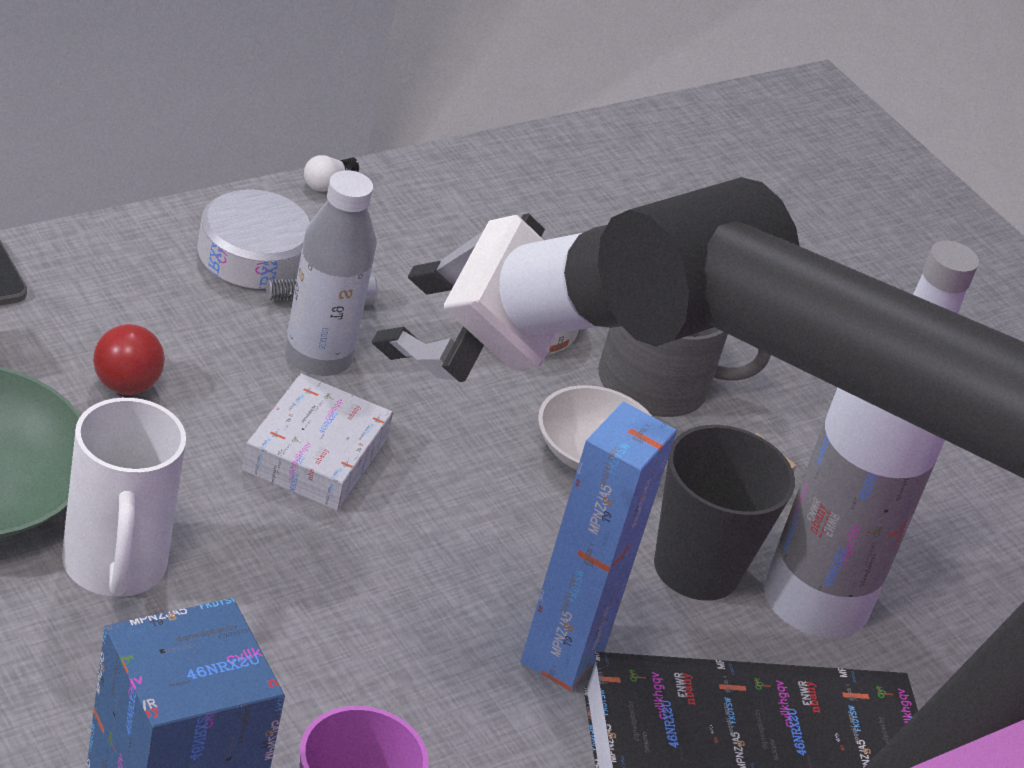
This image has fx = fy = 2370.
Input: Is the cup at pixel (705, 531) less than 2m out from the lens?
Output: yes
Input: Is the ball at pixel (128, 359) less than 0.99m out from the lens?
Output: no
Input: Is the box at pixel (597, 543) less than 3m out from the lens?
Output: yes
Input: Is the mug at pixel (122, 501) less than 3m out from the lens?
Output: yes
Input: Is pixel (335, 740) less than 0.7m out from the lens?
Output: no
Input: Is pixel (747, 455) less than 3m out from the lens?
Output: yes
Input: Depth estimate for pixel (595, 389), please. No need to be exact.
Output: 1.7m
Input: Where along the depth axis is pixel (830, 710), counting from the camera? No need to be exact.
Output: 1.5m
